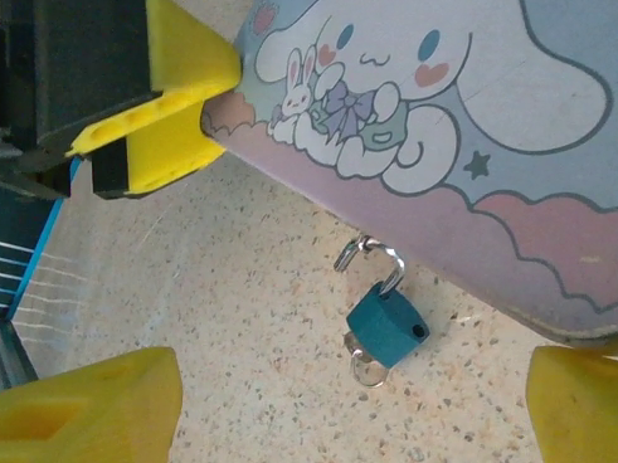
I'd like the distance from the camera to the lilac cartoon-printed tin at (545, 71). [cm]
9.2
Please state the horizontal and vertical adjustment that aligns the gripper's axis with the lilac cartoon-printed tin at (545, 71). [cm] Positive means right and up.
(3.6, 5.1)
